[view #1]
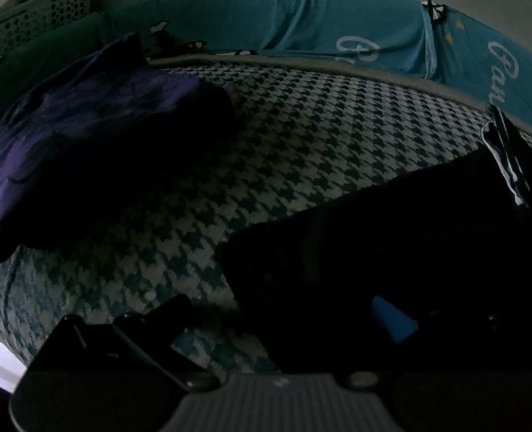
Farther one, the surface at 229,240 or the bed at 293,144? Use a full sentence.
Comparing how far the surface at 229,240 and the bed at 293,144 are from the camera, the farther is the bed at 293,144.

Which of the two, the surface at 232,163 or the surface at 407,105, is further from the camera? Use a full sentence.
From the camera's viewpoint, the farther of the surface at 232,163 and the surface at 407,105 is the surface at 407,105.

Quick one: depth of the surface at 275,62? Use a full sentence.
The surface at 275,62 lies at roughly 41.9 centimetres from the camera.

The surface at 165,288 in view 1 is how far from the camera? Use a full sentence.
The depth of the surface at 165,288 in view 1 is 15.6 centimetres.

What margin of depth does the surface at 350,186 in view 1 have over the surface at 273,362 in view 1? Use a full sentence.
Along the optical axis, the surface at 350,186 in view 1 is offset behind the surface at 273,362 in view 1 by 9.1 centimetres.

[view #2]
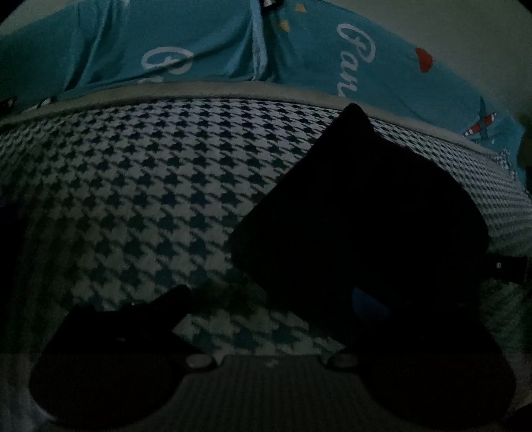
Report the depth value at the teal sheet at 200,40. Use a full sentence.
The distance between the lens and the teal sheet at 200,40 is 26.2 centimetres.

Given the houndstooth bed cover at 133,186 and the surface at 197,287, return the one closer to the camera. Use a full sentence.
In this photo, of the houndstooth bed cover at 133,186 and the surface at 197,287, the one closer to the camera is the surface at 197,287.

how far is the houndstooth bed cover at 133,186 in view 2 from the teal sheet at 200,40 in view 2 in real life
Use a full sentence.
The 3D distance between the teal sheet at 200,40 in view 2 and the houndstooth bed cover at 133,186 in view 2 comes to 24.0 centimetres.

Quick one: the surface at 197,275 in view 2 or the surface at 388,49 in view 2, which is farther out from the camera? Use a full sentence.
Ranking the surface at 388,49 in view 2 and the surface at 197,275 in view 2 by depth, the farther comes out as the surface at 388,49 in view 2.

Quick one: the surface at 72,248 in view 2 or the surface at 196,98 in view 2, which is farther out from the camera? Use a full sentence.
In terms of distance to the camera, between the surface at 196,98 in view 2 and the surface at 72,248 in view 2 the larger belongs to the surface at 196,98 in view 2.

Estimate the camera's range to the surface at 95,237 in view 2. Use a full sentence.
The estimated depth of the surface at 95,237 in view 2 from the camera is 14.9 centimetres.

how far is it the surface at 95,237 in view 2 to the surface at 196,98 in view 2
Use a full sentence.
Measured in 3D, the distance from the surface at 95,237 in view 2 to the surface at 196,98 in view 2 is 22.9 centimetres.

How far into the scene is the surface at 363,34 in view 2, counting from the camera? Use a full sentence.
The distance between the camera and the surface at 363,34 in view 2 comes out to 29.9 centimetres.

